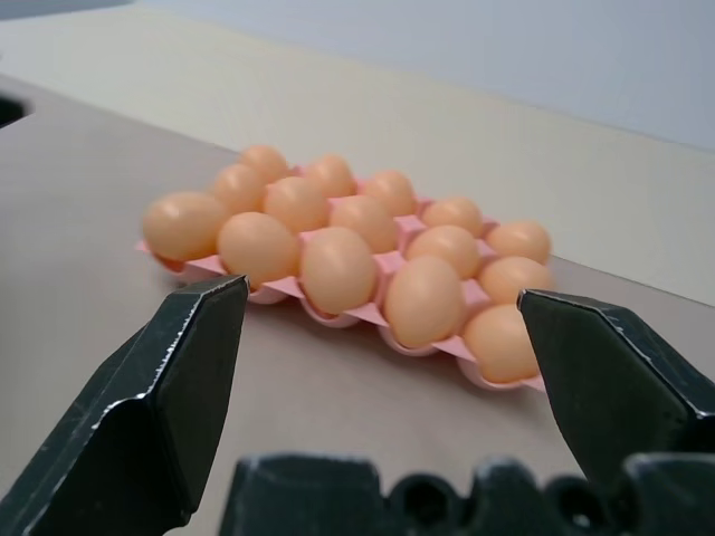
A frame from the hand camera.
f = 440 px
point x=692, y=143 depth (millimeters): 593
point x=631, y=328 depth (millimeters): 69
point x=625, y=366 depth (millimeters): 67
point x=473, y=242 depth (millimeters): 268
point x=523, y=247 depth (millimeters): 286
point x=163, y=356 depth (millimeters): 61
